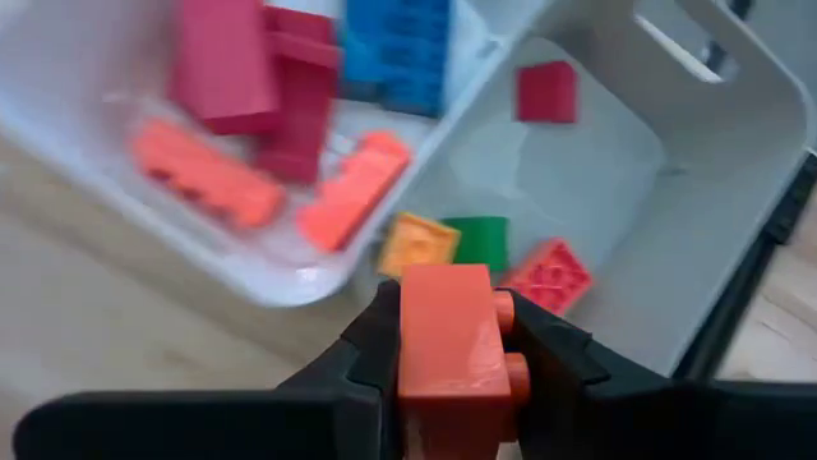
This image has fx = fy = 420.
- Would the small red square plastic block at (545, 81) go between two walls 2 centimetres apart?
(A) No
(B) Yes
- (A) No
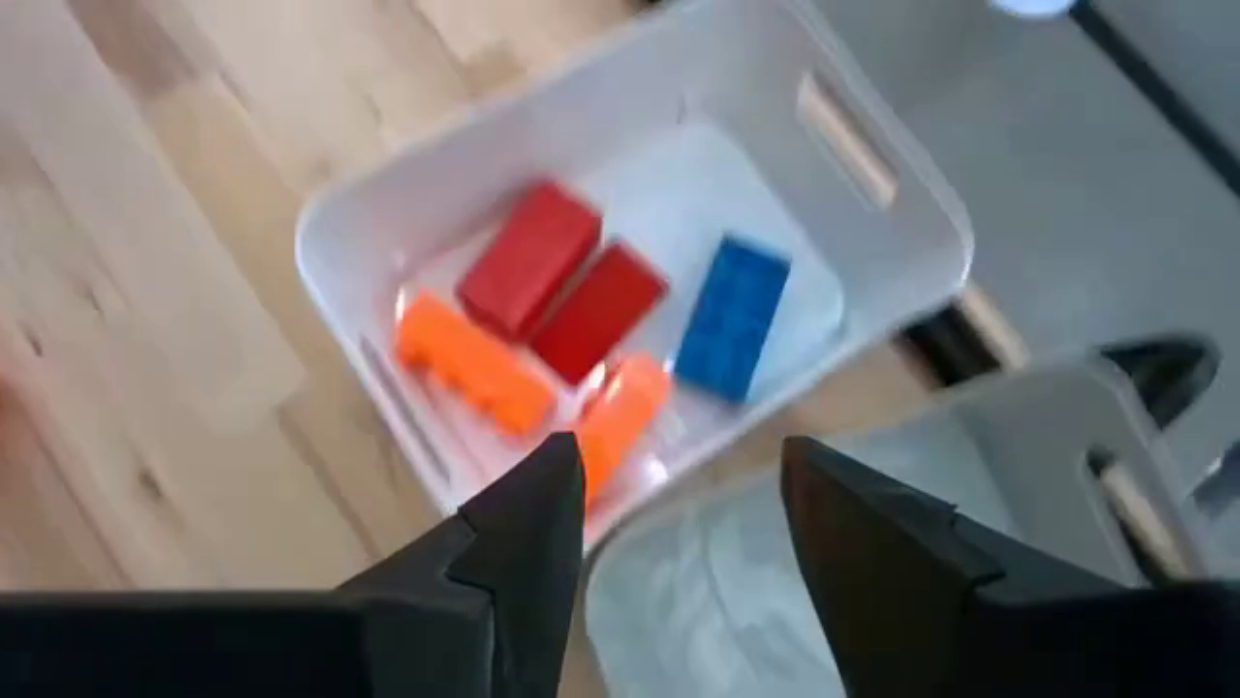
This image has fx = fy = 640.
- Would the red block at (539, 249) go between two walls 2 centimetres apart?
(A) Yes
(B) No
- (B) No
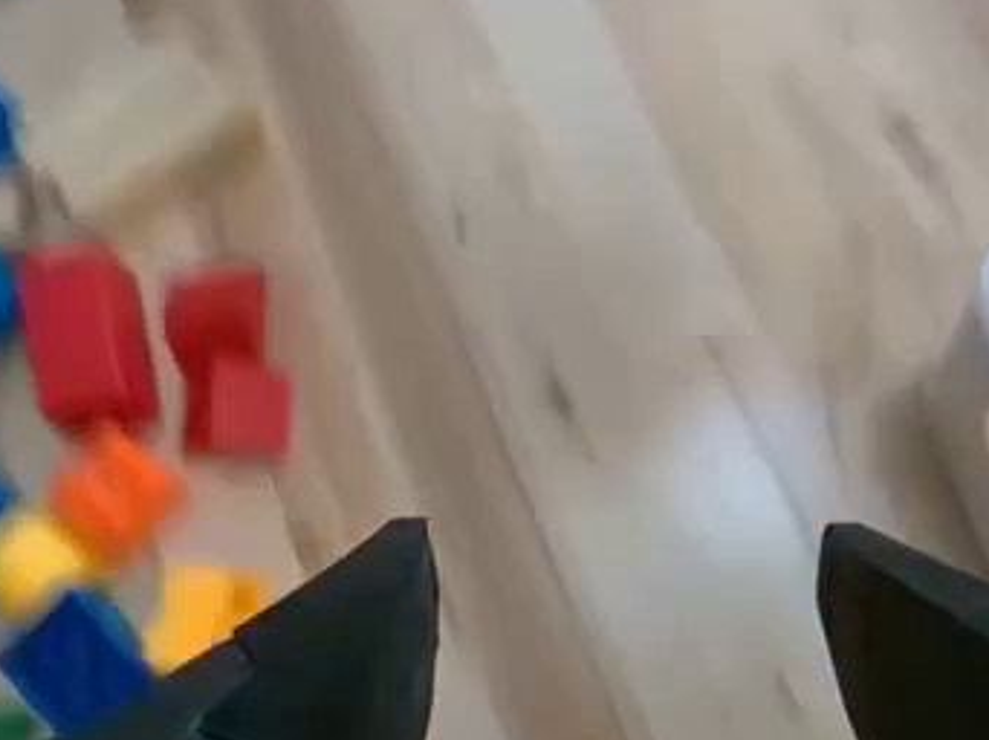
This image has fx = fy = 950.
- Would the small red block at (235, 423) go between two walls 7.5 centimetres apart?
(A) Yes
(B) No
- (A) Yes
